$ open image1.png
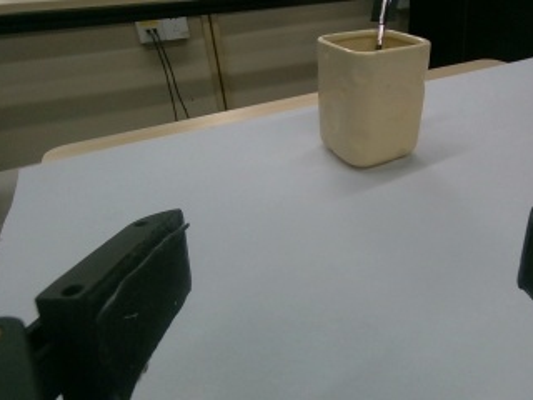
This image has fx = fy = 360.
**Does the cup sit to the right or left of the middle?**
right

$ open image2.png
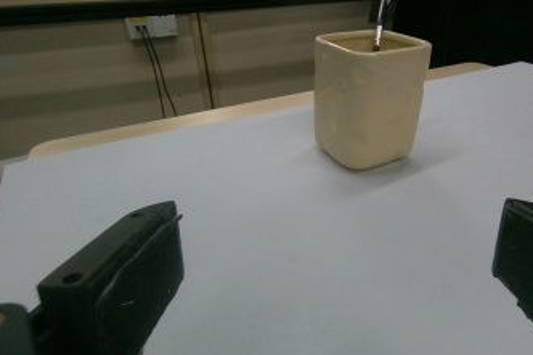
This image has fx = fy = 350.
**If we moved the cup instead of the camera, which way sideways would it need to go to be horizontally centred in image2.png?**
left

